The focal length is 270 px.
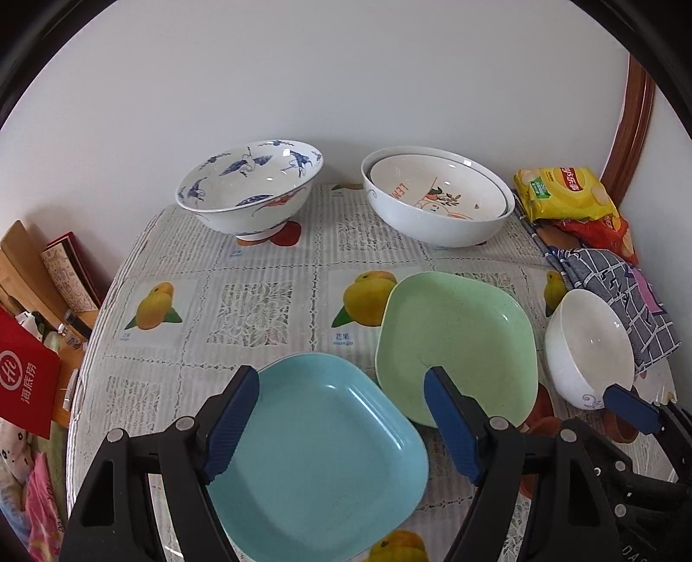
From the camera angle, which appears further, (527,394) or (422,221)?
(422,221)

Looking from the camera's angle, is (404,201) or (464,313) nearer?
(464,313)

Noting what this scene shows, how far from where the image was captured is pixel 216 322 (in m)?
0.241

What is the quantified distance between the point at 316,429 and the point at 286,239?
0.729 ft

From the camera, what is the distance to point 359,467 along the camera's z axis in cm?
15.9

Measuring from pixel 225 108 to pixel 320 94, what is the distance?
139 mm

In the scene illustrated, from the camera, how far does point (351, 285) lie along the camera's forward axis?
0.260 m

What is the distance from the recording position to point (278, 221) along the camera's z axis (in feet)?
0.894

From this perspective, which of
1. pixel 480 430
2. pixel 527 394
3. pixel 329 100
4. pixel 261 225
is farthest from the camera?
pixel 329 100

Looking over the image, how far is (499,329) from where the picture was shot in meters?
0.233

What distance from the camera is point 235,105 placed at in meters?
0.283

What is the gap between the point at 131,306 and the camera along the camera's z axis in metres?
0.252

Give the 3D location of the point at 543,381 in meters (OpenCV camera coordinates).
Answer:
(0.198, 0.079, 0.196)

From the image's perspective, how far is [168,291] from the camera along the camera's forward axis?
265 mm

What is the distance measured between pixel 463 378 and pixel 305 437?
0.139m

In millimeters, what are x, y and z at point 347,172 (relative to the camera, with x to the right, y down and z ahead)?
(9, -203, 385)

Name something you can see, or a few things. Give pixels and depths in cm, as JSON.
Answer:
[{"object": "blue plate", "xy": [320, 454], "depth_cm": 16.6}]

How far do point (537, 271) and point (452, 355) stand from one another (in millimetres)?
181
